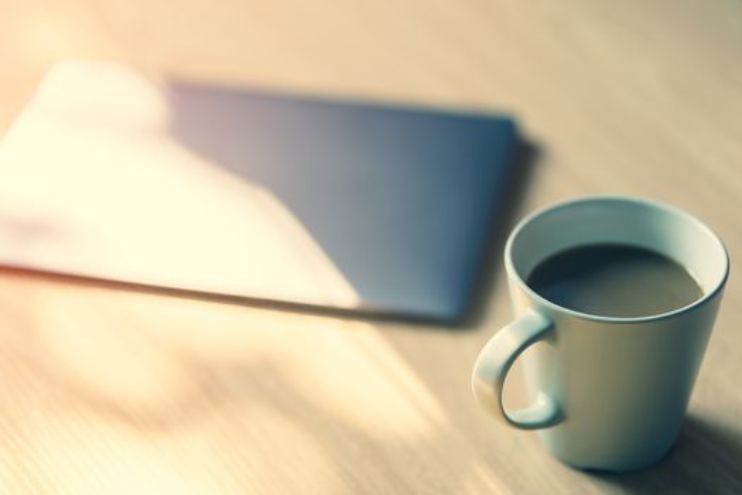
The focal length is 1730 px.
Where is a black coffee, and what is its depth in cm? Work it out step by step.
Pixel: (614, 280)
Endpoints: (529, 276), (700, 287)
Size in pixels = √((700 - 529)² + (287 - 276)²) = 171 px
True size ≈ 7.2 cm
Depth = focal length · true size / size in pixels = 1730 · 7.2 / 171 = 72.8 cm
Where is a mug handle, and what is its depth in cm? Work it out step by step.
Pixel: (502, 365)
Endpoints: (510, 323), (516, 427)
Size in pixels = √((516 - 510)² + (427 - 323)²) = 104 px
True size ≈ 4.2 cm
Depth = focal length · true size / size in pixels = 1730 · 4.2 / 104 = 69.9 cm
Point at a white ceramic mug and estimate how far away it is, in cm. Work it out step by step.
Pixel: (602, 355)
Endpoints: (571, 463), (639, 200)
Size in pixels = √((639 - 571)² + (463 - 200)²) = 272 px
True size ≈ 11.2 cm
Depth = focal length · true size / size in pixels = 1730 · 11.2 / 272 = 71.2 cm
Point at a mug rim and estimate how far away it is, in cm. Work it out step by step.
Pixel: (595, 316)
Endpoints: (505, 251), (728, 268)
Size in pixels = √((728 - 505)² + (268 - 251)²) = 224 px
True size ≈ 8.9 cm
Depth = focal length · true size / size in pixels = 1730 · 8.9 / 224 = 68.7 cm
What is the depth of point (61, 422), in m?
0.779
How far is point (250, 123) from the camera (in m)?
0.938
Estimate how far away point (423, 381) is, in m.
0.791
